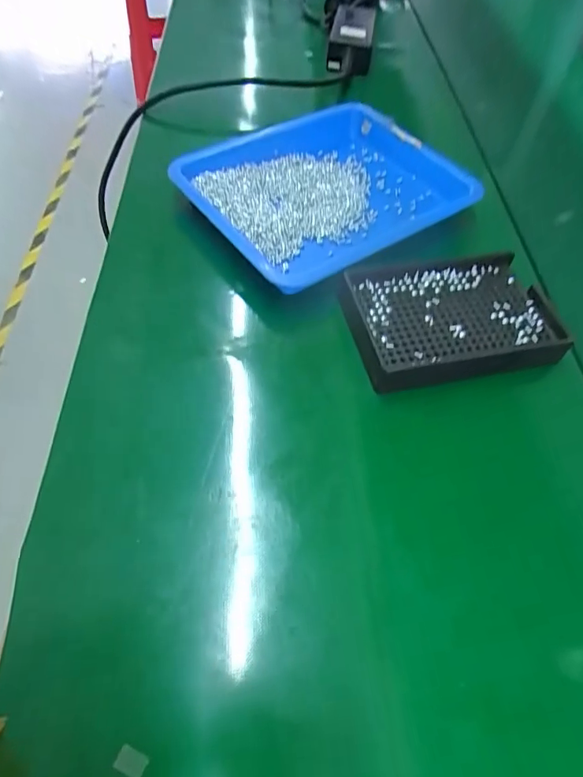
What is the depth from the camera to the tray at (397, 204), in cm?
40.2
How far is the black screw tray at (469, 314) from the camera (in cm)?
32.8
